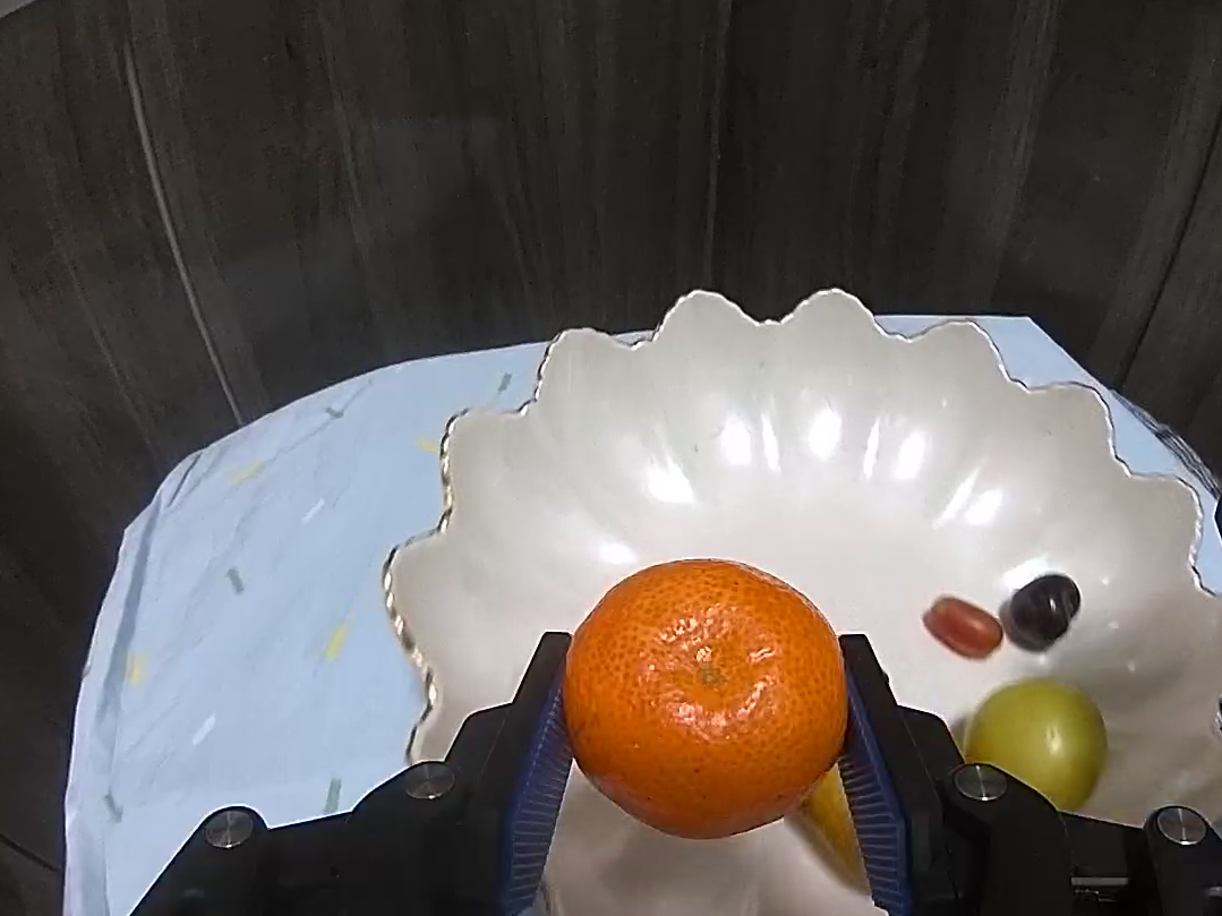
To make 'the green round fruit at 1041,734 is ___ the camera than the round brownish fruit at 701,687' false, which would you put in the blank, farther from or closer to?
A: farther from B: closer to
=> B
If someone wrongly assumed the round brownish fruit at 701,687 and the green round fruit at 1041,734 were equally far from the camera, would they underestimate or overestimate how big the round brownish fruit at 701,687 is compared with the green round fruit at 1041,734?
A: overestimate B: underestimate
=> A
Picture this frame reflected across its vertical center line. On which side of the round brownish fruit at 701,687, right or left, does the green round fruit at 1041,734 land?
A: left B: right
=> A
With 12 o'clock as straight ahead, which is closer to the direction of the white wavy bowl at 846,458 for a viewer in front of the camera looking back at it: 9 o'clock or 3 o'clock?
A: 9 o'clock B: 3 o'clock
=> A
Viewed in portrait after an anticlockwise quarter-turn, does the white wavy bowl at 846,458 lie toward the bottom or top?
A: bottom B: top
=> B
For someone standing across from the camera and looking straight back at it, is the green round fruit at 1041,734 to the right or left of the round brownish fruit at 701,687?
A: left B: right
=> A
